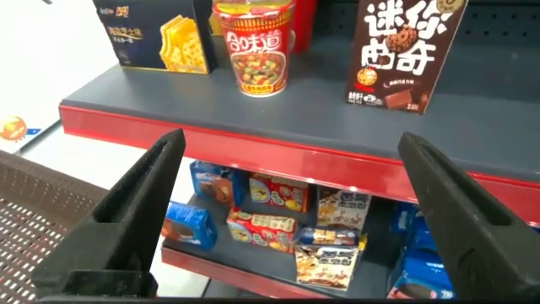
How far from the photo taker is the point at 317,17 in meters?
0.474

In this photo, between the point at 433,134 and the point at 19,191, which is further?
the point at 19,191

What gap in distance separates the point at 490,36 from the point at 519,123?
0.208m

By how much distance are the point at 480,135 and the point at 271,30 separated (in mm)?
244

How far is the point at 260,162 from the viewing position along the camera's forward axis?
31.8 cm

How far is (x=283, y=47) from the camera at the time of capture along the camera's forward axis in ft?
1.037

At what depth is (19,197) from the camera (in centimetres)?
37.9

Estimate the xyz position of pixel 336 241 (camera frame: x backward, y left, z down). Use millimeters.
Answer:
(-477, -111, 153)

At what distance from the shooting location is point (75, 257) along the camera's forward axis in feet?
0.223

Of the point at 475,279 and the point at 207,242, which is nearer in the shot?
the point at 475,279

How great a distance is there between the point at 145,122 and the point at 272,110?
156 millimetres

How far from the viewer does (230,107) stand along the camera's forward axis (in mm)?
342

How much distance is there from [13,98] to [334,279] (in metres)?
1.693

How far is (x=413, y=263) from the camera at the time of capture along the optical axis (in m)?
0.460

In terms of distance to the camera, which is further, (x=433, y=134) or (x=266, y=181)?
(x=266, y=181)

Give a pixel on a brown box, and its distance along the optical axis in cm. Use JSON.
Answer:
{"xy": [401, 51], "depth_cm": 27.5}

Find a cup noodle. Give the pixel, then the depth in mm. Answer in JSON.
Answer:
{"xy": [256, 46], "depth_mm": 301}

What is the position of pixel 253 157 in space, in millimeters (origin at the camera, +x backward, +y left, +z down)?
(-317, 20, 5)

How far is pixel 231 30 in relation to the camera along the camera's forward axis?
0.968 feet
